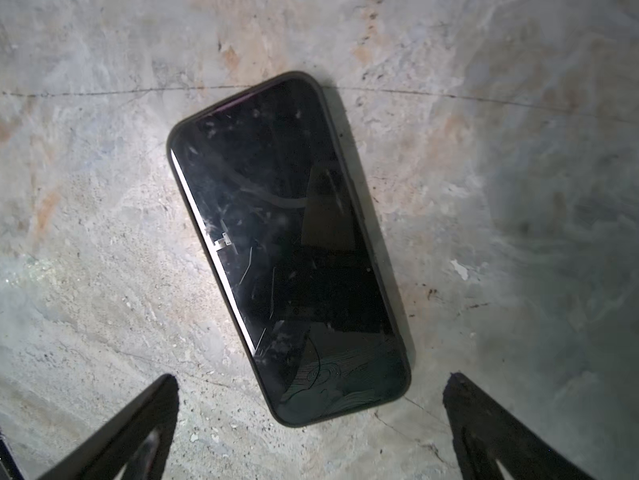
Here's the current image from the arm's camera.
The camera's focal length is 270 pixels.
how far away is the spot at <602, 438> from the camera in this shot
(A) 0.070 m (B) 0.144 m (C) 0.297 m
(B)
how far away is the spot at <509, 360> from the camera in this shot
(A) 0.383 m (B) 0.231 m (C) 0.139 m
(C)
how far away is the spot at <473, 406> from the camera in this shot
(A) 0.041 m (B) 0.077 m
(B)
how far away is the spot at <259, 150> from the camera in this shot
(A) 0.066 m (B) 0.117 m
(B)
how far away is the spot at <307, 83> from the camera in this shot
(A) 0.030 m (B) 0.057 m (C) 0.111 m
(C)
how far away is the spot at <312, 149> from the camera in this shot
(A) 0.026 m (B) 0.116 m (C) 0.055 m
(B)
